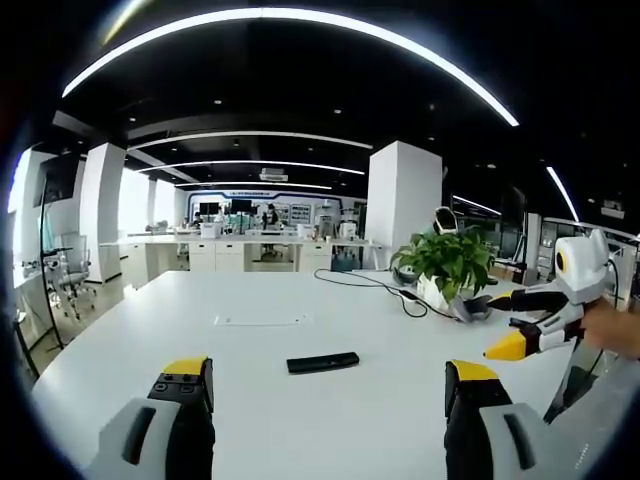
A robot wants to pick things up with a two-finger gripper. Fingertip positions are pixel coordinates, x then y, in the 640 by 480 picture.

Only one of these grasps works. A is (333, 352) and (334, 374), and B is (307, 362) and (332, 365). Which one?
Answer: A

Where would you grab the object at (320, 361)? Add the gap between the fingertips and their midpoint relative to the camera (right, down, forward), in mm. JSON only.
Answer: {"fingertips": [[311, 354], [316, 377]], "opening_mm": 78, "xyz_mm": [-38, 222, 393]}

